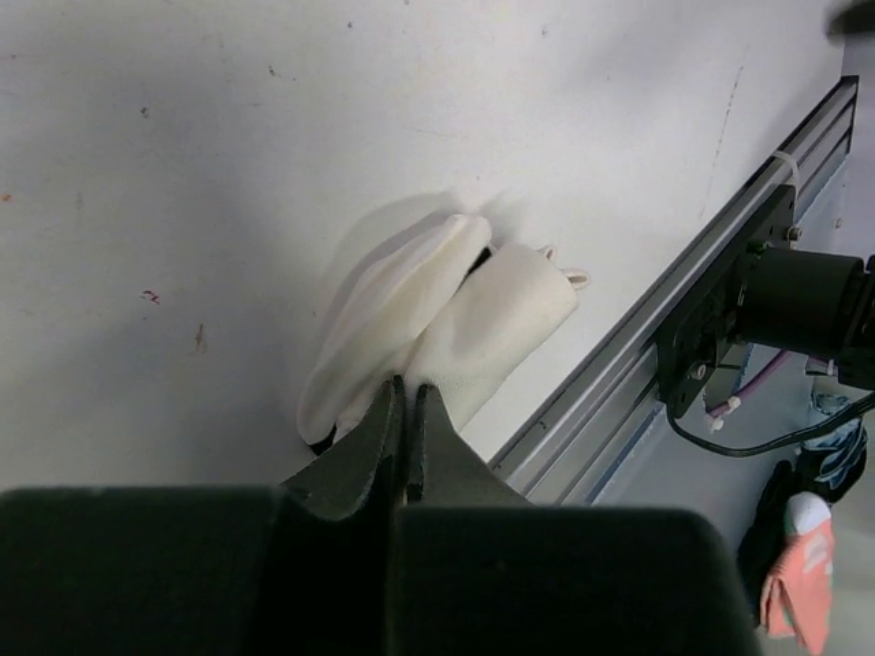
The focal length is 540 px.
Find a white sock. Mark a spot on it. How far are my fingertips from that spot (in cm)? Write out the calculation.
Where the fingertips would meet: pixel (414, 395), depth: about 14.9 cm
White sock: pixel (451, 321), depth: about 15.1 cm
Ahead = object depth - fingertip depth = 15.1 - 14.9 = 0.2 cm
Right of the fingertips: about 1.1 cm
Down from the fingertips: about -2.0 cm
Total distance = sqrt(ahead^2 + right^2 + down^2) = sqrt(0.2^2 + 1.1^2 + (-2.0)^2) = 2.3 cm
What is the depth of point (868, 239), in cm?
54.7
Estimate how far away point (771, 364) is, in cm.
43.5
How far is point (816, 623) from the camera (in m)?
0.622
